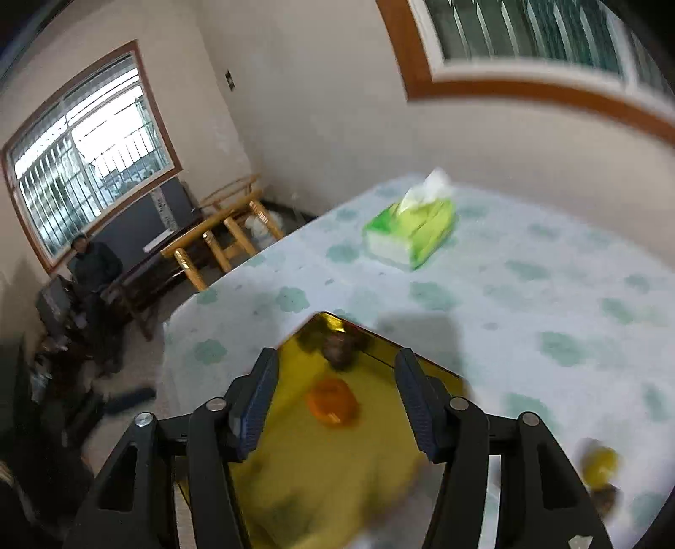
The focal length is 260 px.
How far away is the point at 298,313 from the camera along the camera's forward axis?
0.349m

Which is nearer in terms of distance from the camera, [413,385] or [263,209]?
[413,385]

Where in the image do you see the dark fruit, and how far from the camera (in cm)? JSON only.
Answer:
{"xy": [340, 353], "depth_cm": 26.1}

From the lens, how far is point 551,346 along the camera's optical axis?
19.7cm

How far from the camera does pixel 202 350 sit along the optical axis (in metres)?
0.343

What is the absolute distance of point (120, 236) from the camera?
1794mm

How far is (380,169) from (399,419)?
41.44 inches

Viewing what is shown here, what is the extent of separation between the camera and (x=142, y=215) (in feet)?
6.111

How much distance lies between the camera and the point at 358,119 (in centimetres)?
94.6

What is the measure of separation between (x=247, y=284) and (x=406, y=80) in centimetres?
81.0

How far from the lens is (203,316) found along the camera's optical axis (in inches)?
15.94

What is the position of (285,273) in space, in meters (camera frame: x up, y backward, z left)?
(0.023, -0.434, 0.086)

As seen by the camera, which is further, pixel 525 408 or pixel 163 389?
pixel 163 389

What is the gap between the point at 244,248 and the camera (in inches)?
33.11

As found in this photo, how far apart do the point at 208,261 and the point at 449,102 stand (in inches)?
84.73

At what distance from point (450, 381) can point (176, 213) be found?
255.8 cm

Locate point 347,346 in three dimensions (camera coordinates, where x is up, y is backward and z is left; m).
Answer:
(-0.062, -0.267, -0.012)

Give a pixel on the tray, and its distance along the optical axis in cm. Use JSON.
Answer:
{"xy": [295, 439], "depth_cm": 21.4}

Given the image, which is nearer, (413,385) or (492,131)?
(413,385)
